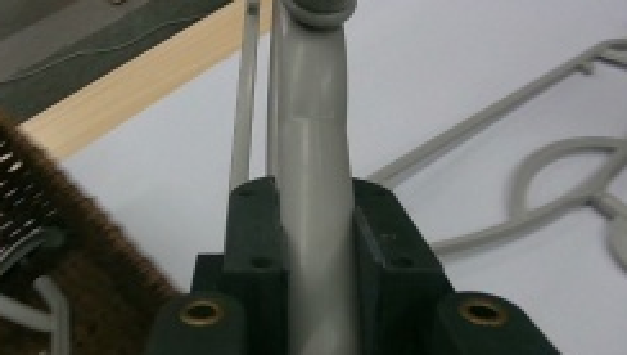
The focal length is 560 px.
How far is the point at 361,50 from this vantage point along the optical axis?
1.775ft

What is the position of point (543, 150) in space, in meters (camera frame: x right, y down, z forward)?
(0.176, -0.021, 0.448)

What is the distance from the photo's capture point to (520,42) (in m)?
0.539

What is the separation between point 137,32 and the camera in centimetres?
173.2

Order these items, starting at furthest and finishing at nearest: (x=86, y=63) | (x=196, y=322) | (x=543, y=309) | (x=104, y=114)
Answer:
1. (x=86, y=63)
2. (x=104, y=114)
3. (x=543, y=309)
4. (x=196, y=322)

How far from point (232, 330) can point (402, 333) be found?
0.026m

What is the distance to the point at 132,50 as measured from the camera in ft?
5.484

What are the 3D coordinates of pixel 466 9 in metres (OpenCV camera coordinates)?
(0.151, -0.168, 0.577)

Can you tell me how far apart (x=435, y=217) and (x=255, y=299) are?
34.7 centimetres

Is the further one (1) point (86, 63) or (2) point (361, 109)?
(1) point (86, 63)

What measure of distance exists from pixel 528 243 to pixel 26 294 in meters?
0.348

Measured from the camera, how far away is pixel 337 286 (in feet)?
0.299

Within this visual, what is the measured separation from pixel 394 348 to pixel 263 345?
0.019 metres

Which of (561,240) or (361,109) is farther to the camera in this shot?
(361,109)

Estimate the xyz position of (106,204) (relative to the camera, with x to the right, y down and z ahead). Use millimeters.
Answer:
(-163, 21, 426)

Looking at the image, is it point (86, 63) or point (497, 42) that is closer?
point (497, 42)

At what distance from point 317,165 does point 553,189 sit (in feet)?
1.205

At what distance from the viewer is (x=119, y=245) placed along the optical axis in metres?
0.260

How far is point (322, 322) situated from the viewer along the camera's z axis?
8.7 centimetres

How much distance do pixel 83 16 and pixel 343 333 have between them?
1961 mm

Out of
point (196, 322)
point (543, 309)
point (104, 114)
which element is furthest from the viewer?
point (104, 114)

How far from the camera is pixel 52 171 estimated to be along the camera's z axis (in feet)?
0.948

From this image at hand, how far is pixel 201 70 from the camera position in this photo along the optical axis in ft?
1.833
